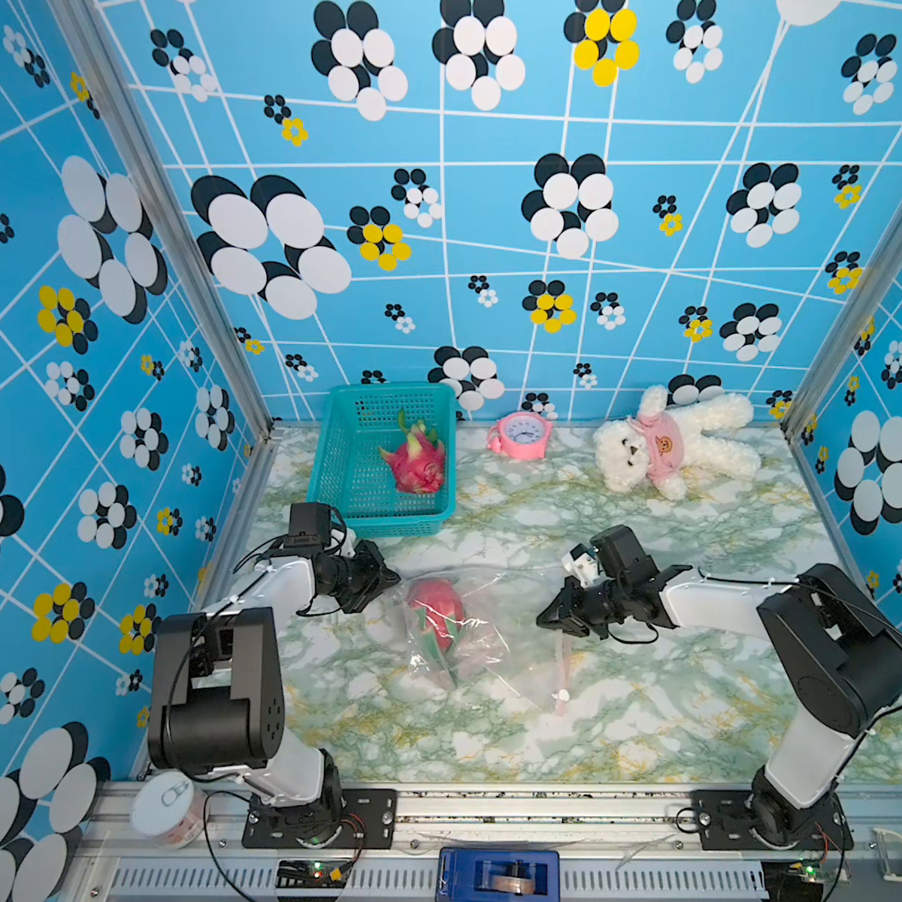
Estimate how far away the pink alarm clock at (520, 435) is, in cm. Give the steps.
Edges: (487, 435), (552, 435)
Real span ~ 13.8 cm
Apparent span = 552 - 487 = 65 px
Focal length ~ 550 px
Depth = focal length * real span / apparent span = 550 * 13.8 / 65 = 116.8 cm
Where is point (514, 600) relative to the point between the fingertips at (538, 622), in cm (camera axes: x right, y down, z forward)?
-3.7, -2.3, 5.9
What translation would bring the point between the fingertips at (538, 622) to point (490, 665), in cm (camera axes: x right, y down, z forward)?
-7.8, 5.1, -5.4
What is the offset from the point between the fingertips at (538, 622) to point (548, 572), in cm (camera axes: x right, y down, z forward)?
2.4, -6.8, 8.3
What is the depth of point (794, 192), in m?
0.884
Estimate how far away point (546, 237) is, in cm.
94.7
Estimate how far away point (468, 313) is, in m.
1.058
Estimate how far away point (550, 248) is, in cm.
96.7
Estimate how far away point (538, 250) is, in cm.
96.3
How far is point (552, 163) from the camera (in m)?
0.860
